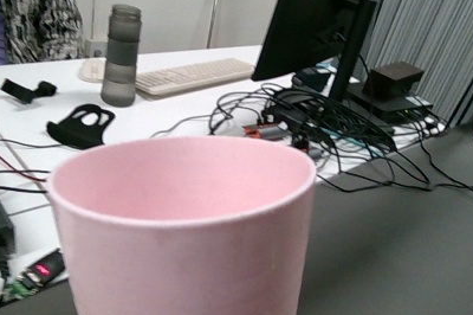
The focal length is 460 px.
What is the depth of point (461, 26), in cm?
222.3
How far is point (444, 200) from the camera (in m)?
1.00
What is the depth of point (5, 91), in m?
0.94
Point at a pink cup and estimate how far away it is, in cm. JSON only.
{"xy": [182, 230], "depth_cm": 9.0}
